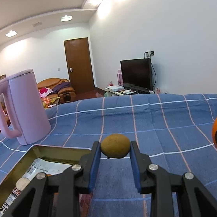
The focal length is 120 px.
> Tell me if the pink kettle seen at (22, 107) is farther away than the brown kiwi seen at (115, 145).
Yes
> How far from the camera would you say the blue cloth seen at (138, 117) is?
33.5 cm
> Is the surface at (60, 50) more in the foreground than the metal tin seen at (39, 152)?
No
